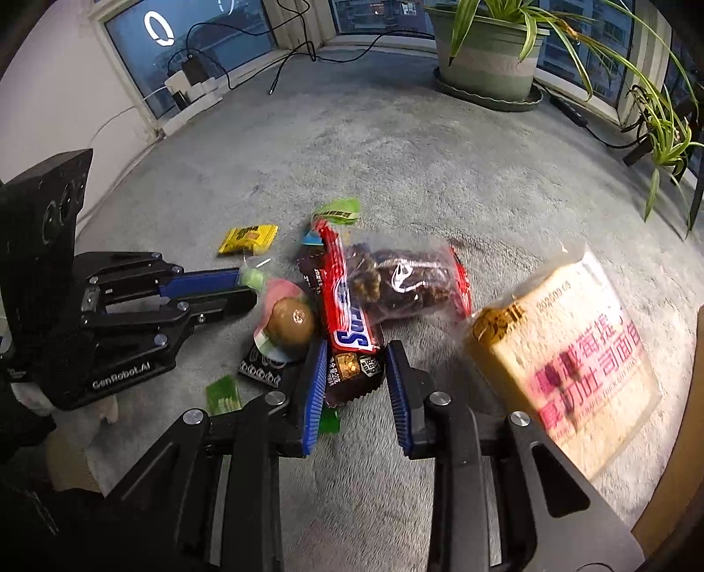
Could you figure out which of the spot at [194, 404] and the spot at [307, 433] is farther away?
spot at [194, 404]
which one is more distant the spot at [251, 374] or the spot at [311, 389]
spot at [251, 374]
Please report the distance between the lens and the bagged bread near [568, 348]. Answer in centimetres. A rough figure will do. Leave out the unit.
9
